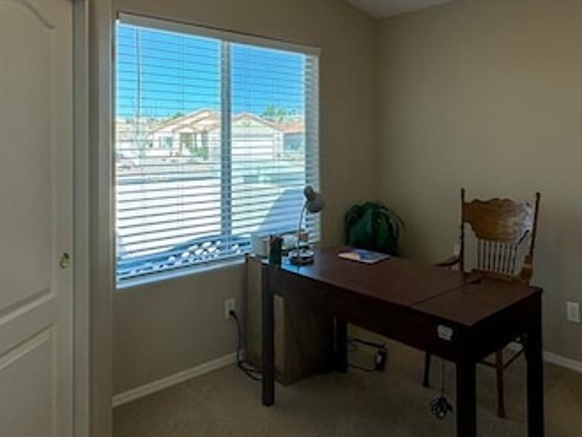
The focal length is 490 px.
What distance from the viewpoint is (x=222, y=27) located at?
2.99 metres

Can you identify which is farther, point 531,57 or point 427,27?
point 427,27

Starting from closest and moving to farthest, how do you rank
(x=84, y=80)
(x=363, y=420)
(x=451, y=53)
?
1. (x=84, y=80)
2. (x=363, y=420)
3. (x=451, y=53)

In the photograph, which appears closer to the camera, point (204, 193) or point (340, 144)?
point (204, 193)

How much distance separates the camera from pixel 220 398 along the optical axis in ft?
9.65

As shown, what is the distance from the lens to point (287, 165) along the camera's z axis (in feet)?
11.7

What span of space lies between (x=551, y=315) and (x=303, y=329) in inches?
62.2

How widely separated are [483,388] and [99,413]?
6.71 ft

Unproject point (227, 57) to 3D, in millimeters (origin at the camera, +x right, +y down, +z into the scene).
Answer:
(-412, -1066, 3091)

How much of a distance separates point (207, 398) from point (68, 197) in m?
1.45

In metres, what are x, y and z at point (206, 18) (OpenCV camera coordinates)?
(-0.53, -1.25, 2.90)

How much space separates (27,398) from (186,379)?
4.18 feet

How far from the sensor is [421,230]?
383 centimetres

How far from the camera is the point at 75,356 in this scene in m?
2.21

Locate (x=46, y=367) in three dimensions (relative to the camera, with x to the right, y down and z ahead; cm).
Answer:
(-93, 55, 206)

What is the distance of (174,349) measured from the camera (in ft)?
10.2

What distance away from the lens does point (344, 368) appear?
126 inches

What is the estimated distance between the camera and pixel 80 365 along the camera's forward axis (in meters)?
2.22

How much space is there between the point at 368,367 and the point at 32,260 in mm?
2119

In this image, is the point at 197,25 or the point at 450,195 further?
the point at 450,195

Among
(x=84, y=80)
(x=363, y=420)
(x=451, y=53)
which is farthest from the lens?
(x=451, y=53)

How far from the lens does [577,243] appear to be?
296cm

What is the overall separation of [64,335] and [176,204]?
106 cm
